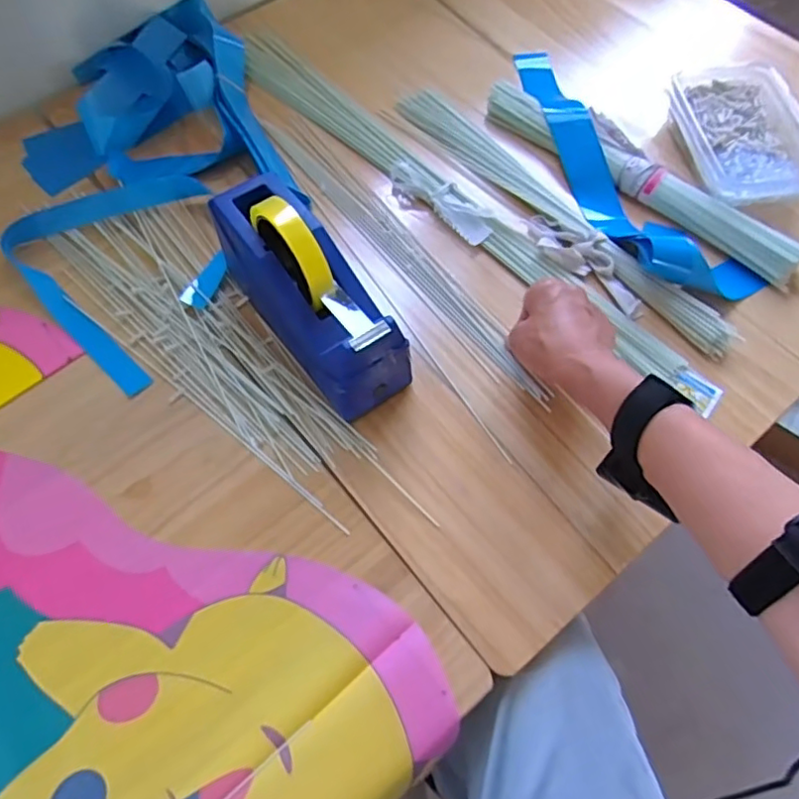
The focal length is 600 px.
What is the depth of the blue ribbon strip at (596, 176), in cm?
62.4
